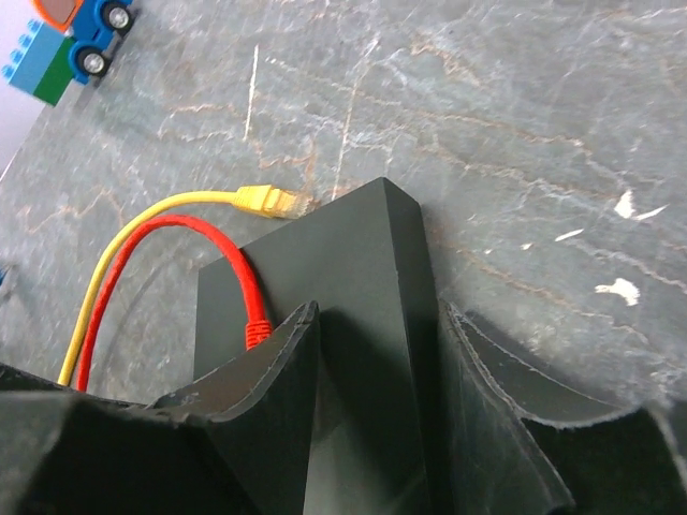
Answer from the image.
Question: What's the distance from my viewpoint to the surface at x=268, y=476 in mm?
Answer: ~77 millimeters

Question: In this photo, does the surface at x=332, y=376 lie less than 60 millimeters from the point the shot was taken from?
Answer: no

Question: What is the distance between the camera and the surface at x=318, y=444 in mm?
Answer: ~140 millimeters

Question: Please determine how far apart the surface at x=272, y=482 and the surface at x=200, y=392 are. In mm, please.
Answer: ~19 millimeters

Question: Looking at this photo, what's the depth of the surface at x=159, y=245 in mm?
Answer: ~294 millimeters

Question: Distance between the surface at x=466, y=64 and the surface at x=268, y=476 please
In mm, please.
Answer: ~165 millimeters

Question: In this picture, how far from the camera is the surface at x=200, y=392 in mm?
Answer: ~80 millimeters

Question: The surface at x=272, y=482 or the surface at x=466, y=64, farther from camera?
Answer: the surface at x=466, y=64

